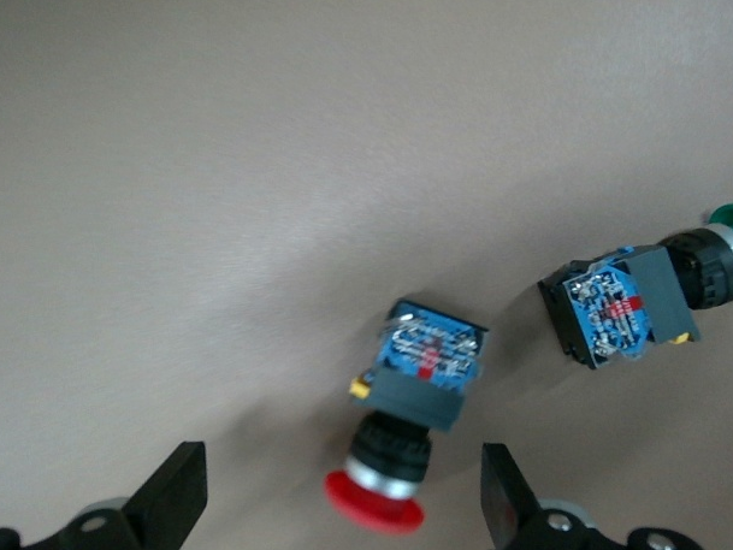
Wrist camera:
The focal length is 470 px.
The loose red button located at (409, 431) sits 16.1 cm from the camera.
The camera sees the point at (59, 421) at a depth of 18.7 cm.
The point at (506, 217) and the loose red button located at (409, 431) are 9.2 cm apart.
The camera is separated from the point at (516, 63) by 18.7 cm.
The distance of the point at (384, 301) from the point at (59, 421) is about 13.9 cm.
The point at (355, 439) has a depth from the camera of 16.8 cm.
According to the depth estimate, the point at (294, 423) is 18.7 cm from the camera.
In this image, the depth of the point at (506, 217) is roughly 18.7 cm.
